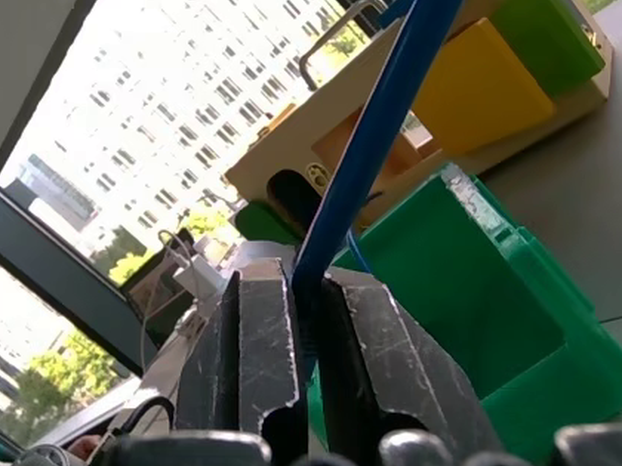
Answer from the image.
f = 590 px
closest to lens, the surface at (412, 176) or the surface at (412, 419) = the surface at (412, 419)
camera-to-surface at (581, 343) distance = 22.5 centimetres
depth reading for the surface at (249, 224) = 61.4 centimetres
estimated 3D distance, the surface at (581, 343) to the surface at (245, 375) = 19.0 centimetres
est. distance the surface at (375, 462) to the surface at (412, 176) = 46.9 centimetres
